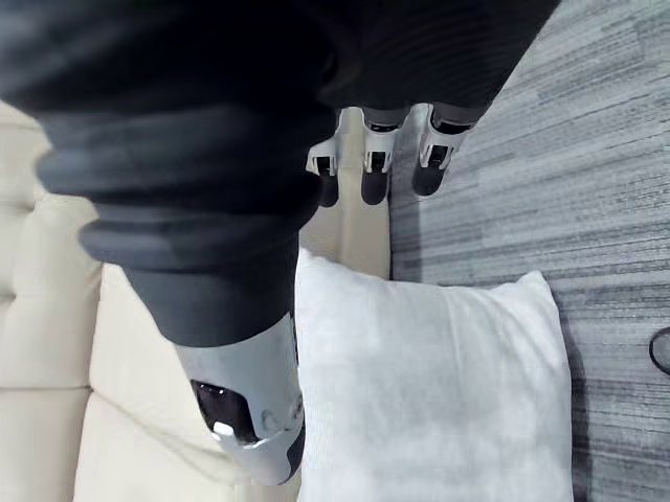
Along the camera's viewing axis, the spot at [101, 244] is 5.9 cm out.
The direct distance between the spot at [101, 244] and the spot at [554, 329] works out to 51.1 cm.
The camera is separated from the spot at [211, 381] by 7.0 cm.
The distance between the lens and the spot at [427, 364] is 36.2 cm.
The distance between the lens and the spot at [554, 329] is 42.2 cm.
In camera coordinates, the spot at [501, 415] has a depth of 38.3 cm.
Out of the spot at [494, 479] and the spot at [176, 170], closest to the camera is the spot at [176, 170].
